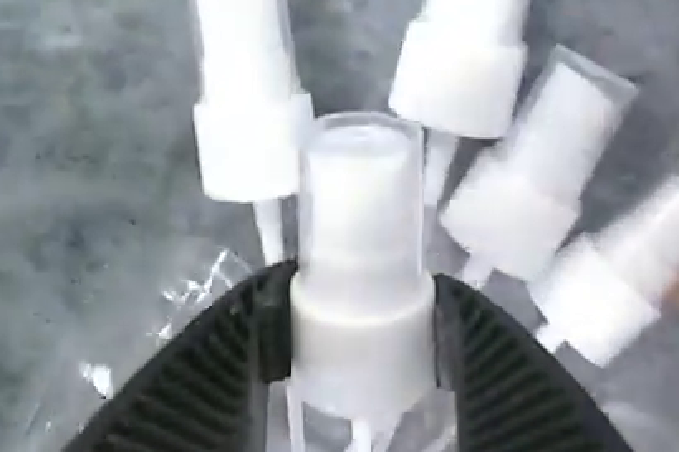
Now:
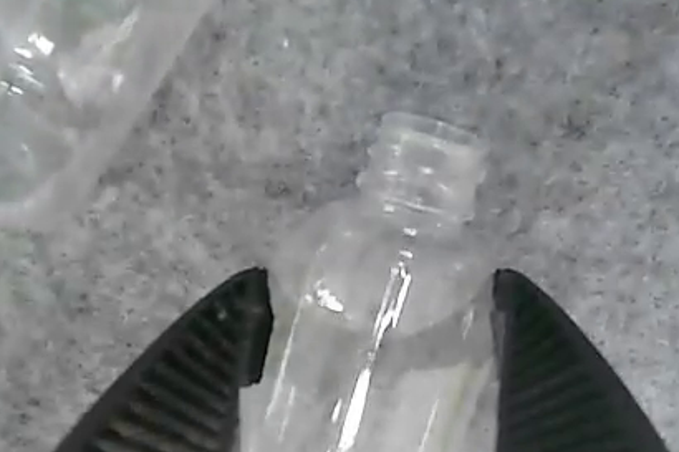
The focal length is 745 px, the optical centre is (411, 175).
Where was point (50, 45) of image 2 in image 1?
out of view
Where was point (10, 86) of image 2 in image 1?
out of view
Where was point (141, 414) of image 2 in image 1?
on the gripper
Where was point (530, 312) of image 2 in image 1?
on the gripper
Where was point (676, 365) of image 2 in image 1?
out of view
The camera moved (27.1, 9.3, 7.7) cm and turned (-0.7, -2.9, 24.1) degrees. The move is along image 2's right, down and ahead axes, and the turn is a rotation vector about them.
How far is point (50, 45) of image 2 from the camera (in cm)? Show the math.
In image 1: out of view, so can't triangulate
Estimated depth ≈ 12.7 cm
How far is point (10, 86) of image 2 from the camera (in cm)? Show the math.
In image 1: out of view, so can't triangulate
Estimated depth ≈ 12.9 cm
